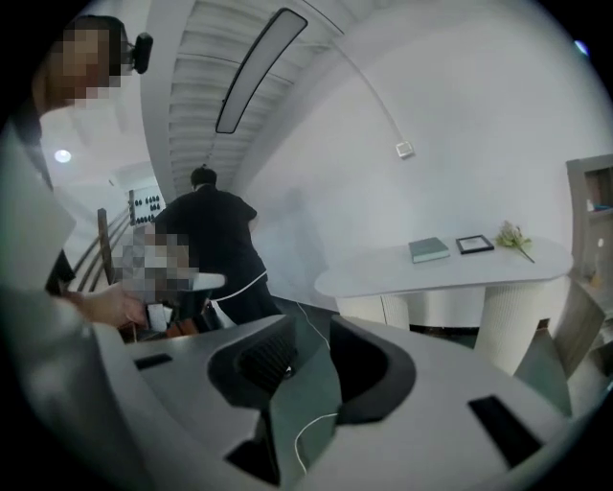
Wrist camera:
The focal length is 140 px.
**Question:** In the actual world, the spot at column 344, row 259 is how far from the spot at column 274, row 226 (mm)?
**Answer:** That's roughly 1104 millimeters.

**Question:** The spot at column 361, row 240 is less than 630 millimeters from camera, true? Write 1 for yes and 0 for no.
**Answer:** 0

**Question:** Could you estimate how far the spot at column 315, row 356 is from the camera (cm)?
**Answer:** I'd estimate 111.2 centimeters.

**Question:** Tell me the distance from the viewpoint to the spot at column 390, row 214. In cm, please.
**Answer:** The spot at column 390, row 214 sits about 90.2 centimeters away.

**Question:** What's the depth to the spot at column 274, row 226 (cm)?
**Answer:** The camera is 194.6 centimeters from the spot at column 274, row 226.

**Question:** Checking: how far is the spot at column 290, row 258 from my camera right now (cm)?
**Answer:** Depth: 187.5 centimeters.

